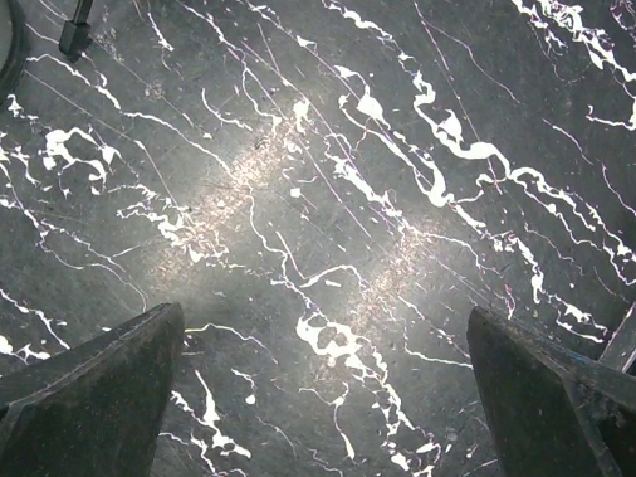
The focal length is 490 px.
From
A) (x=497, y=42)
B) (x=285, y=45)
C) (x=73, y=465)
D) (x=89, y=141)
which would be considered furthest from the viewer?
(x=497, y=42)

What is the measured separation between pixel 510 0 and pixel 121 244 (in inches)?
13.01

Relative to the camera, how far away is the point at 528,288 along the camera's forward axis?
14.00 inches

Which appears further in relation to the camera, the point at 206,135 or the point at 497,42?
the point at 497,42

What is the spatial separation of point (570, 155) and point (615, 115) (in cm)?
5.5

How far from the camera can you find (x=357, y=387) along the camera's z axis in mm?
325

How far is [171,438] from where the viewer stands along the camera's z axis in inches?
11.82

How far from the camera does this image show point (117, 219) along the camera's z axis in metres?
0.306

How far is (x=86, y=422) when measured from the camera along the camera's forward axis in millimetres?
91

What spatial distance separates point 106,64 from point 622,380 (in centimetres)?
32.2

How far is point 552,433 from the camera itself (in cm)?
9.1

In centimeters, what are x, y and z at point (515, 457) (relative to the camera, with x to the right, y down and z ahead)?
(4.5, 5.0, 10.8)

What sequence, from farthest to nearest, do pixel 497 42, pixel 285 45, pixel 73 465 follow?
1. pixel 497 42
2. pixel 285 45
3. pixel 73 465

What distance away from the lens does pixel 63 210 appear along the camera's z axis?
0.985ft

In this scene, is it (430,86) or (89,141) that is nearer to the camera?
(89,141)

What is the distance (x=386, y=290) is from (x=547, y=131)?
0.175 m

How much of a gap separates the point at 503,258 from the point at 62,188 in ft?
0.975

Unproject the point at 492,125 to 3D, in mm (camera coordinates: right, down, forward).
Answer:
(128, -83, 361)

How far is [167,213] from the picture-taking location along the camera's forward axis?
31.2 centimetres

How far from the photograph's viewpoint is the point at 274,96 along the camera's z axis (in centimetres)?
33.1

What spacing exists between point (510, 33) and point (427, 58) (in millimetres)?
72

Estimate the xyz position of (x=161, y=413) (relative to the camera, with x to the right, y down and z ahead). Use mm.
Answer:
(-42, 47, 132)
